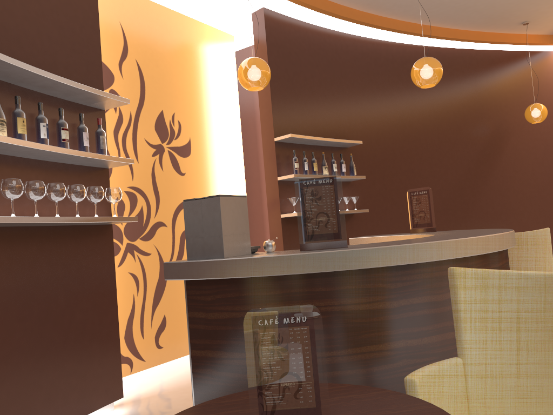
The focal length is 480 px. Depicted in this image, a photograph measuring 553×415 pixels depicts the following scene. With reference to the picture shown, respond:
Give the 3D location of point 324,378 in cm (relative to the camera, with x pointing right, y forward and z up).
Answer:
(13, 126, -45)

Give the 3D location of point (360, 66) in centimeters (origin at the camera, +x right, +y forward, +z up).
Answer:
(114, 652, 192)

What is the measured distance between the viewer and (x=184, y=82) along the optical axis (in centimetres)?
542

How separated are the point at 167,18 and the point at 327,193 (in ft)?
12.1

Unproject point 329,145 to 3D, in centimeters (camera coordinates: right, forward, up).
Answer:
(66, 596, 78)

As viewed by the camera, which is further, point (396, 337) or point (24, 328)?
point (24, 328)

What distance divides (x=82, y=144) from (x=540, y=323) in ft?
9.28

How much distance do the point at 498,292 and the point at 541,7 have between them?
6345mm

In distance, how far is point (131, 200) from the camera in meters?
4.68

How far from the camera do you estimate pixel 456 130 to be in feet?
23.7

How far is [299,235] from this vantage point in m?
2.60

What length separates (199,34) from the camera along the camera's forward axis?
5.70m

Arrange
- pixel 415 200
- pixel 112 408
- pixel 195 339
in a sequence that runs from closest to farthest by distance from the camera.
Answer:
pixel 195 339 → pixel 112 408 → pixel 415 200

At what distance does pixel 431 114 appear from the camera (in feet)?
23.2

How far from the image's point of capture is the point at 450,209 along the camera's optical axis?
278 inches

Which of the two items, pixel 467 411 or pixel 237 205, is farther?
pixel 237 205

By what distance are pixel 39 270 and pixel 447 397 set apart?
2.44m

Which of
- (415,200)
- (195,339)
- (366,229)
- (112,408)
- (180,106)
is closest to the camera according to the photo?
(195,339)

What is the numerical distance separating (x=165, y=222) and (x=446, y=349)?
3.29 metres

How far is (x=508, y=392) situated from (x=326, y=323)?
0.86m

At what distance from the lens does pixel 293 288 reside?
2393 millimetres

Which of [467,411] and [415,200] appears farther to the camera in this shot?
[415,200]

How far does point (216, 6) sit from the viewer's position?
18.2ft
